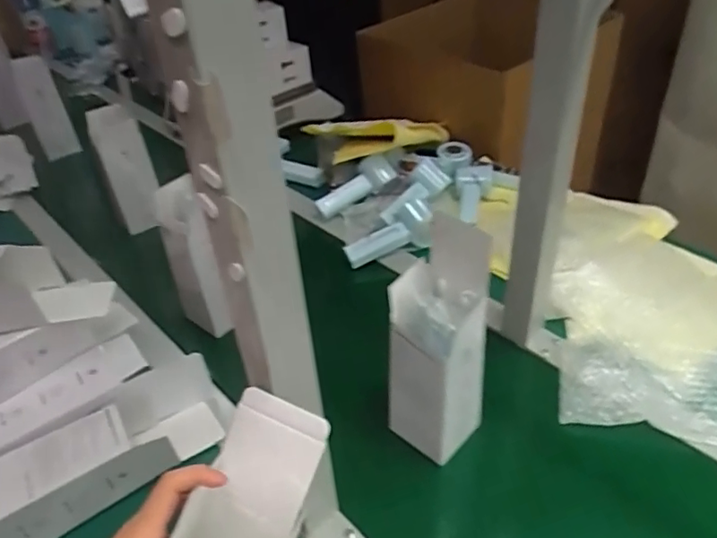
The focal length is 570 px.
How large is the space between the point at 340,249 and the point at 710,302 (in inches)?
20.73

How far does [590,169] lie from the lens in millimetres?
1411

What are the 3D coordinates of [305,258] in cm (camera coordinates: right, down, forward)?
(-9.0, -1.7, 96.6)

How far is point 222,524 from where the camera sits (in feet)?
1.332

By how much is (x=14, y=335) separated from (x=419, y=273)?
0.406 meters

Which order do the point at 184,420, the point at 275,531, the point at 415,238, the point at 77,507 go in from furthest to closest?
1. the point at 415,238
2. the point at 184,420
3. the point at 77,507
4. the point at 275,531

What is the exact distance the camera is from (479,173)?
0.988 m

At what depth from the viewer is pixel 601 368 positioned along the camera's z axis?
64.8cm

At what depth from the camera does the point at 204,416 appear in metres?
0.665

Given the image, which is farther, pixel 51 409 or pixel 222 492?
pixel 51 409

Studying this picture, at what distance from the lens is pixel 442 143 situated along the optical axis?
3.550 ft

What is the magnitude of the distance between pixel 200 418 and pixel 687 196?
1.426 meters

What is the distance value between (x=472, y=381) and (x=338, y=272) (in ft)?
1.407

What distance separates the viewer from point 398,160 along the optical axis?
1021 mm

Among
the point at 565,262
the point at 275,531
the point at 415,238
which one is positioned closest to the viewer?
the point at 275,531

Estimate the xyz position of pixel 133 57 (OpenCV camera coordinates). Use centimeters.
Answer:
(-54.3, -50.9, 137.5)

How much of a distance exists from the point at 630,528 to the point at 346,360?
507mm

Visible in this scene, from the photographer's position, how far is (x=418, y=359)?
53.2 centimetres

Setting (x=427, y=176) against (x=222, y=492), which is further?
(x=427, y=176)

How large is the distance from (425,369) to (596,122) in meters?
1.040

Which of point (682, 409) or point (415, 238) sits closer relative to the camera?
point (682, 409)

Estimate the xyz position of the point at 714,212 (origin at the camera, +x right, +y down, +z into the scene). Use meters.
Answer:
(0.942, -0.151, 1.509)

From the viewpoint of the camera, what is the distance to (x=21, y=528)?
20.21 inches
